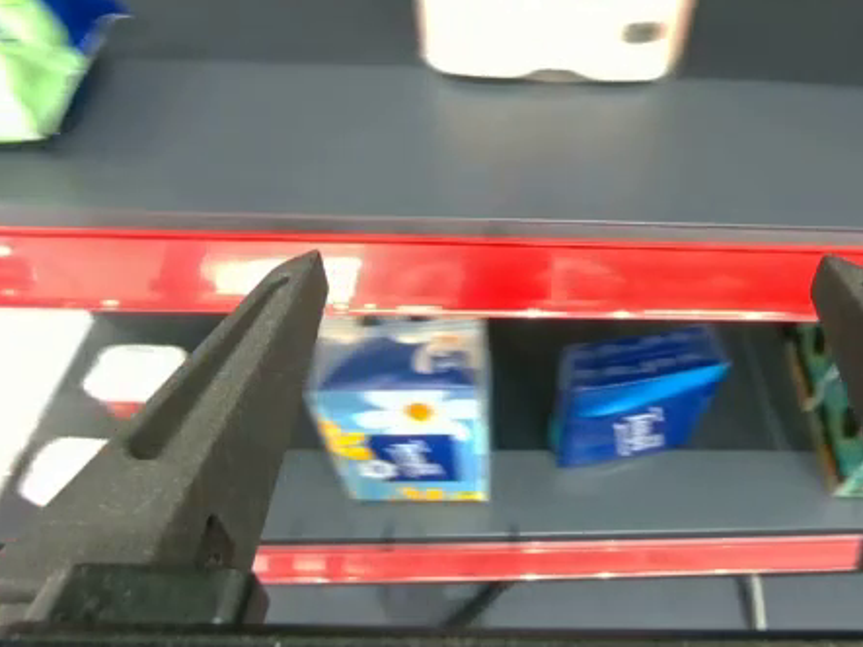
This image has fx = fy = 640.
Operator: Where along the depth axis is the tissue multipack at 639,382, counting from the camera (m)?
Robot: roughly 0.578 m
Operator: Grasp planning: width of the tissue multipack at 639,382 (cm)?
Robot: roughly 15.5 cm
